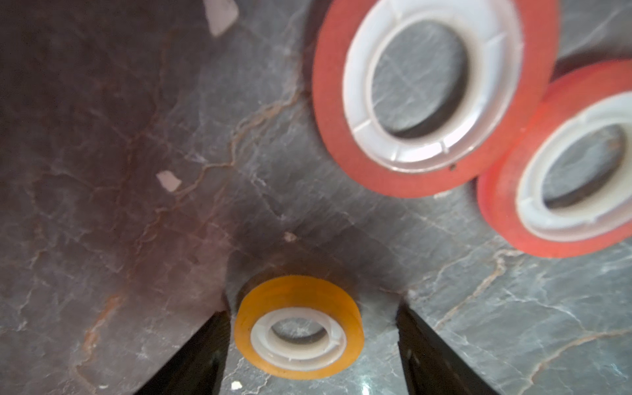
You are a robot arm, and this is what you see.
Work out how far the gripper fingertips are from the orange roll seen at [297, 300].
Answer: The gap is 2.0 centimeters.
